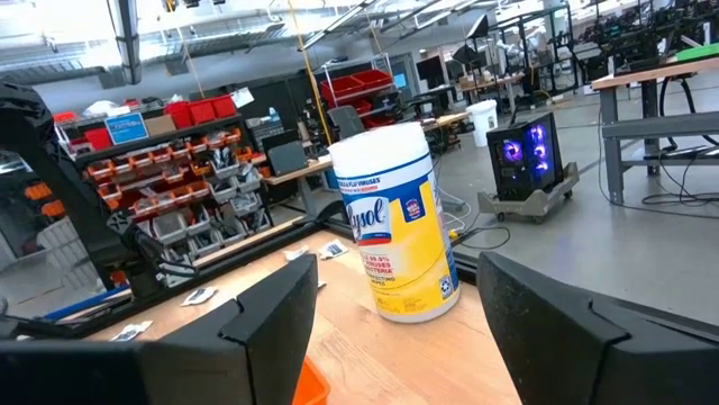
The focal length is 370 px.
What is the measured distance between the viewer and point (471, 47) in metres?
4.619

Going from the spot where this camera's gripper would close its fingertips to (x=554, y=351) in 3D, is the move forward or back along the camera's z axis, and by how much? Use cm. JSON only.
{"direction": "back", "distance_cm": 3.9}

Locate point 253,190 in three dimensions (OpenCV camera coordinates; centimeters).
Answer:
(-73.2, -8.9, 247.0)

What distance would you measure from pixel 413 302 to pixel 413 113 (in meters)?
3.826

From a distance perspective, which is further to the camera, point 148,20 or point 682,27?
point 148,20

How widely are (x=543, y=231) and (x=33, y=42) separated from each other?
5292mm

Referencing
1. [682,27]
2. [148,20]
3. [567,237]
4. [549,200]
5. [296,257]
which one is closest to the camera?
[296,257]

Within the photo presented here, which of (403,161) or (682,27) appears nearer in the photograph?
(403,161)

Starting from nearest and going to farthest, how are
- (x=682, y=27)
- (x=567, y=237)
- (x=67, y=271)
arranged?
(x=567, y=237)
(x=682, y=27)
(x=67, y=271)

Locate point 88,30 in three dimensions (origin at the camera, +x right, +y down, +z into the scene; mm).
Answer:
(-2997, -1894, 3955)

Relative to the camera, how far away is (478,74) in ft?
15.426

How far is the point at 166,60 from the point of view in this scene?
4.633 metres

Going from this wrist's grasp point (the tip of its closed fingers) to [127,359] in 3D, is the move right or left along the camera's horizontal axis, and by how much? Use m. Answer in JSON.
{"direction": "left", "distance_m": 0.033}

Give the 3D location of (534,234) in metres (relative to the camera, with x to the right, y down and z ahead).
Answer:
(1.057, 0.188, 2.220)

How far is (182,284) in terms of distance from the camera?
706mm

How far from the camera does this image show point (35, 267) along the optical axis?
392.0cm

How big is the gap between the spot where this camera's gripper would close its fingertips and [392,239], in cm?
27.6

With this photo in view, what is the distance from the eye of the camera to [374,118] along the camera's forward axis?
3.842 m

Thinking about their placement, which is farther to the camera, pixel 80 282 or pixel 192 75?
pixel 192 75

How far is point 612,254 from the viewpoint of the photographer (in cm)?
179.4

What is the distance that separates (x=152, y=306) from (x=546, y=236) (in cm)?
208.9

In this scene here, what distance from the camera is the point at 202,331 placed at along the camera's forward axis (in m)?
0.061

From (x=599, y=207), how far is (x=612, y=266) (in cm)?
72.6

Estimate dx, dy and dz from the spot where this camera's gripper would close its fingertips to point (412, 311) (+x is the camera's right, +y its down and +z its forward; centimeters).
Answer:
(4.8, 10.3, 30.3)

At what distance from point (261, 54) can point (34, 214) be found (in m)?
3.205

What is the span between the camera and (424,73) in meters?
4.676

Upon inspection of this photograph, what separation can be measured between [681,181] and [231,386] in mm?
3024
